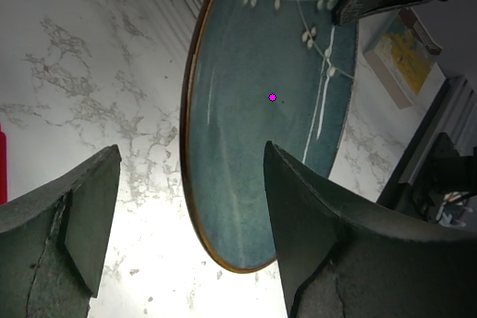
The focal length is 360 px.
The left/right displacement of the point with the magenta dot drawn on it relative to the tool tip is 2 inches right.
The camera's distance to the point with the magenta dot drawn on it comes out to 9 inches.
